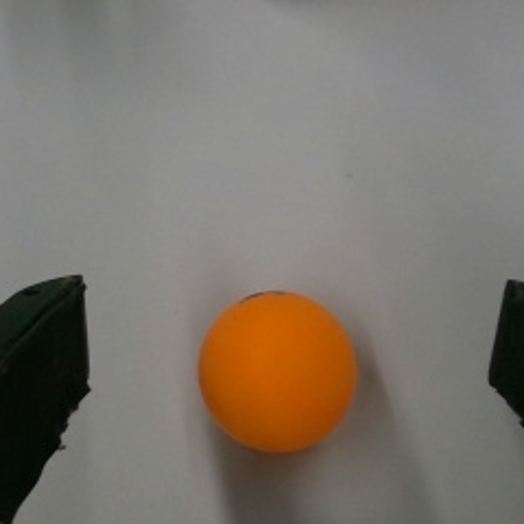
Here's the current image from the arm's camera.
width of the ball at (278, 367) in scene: 0.04 metres
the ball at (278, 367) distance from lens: 0.11 metres
